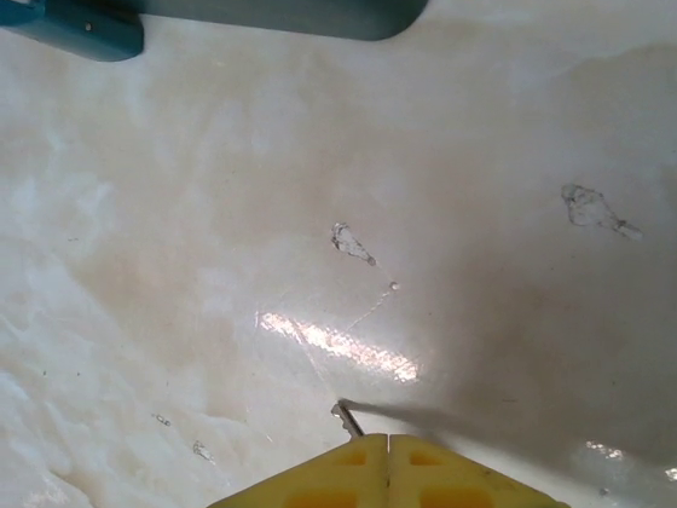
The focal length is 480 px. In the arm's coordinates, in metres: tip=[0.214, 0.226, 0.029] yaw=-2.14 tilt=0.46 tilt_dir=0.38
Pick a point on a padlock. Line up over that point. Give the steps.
Padlock: at (278, 3)
Where the gripper would land: (422, 413)
Gap right in the image ≈ -0.023 m
Gap up in the image ≈ 0.086 m
Image right, in the arm's axes = (cos(yaw), sin(yaw)) = (cos(-2.14), sin(-2.14)) = (-0.539, -0.842)
Image up, in the arm's axes = (-sin(yaw), cos(yaw)) = (0.842, -0.539)
Move = gap right × image right + gap up × image up = -0.023 × (-0.539, -0.842) + 0.086 × (0.842, -0.539) = (0.085, -0.027) m
Goal = tip + move = (0.214, 0.226) + (0.085, -0.027) = (0.299, 0.199) m
Length of the move = √(0.085² + (-0.027)²) = 0.089 m
Lined up before the move (within 0.02 m)? 0.089 ≥ 0.02, so no
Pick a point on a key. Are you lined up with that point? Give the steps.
Key: at (346, 416)
Where the gripper would land: (422, 413)
Gap right in the image ≈ -0.020 m
Gap up in the image ≈ -0.004 m
Image right, in the arm's axes = (cos(yaw), sin(yaw)) = (cos(-2.14), sin(-2.14)) = (-0.539, -0.842)
Image up, in the arm's axes = (-sin(yaw), cos(yaw)) = (0.842, -0.539)
Move = gap right × image right + gap up × image up = -0.020 × (-0.539, -0.842) + (-0.004) × (0.842, -0.539) = (0.007, 0.019) m
Goal = tip + move = (0.214, 0.226) + (0.007, 0.019) = (0.221, 0.245) m
Length of the move = √(0.007² + 0.019²) = 0.02025 m
Lined up (within 0.02 m)? 0.02025 ≥ 0.02, so no
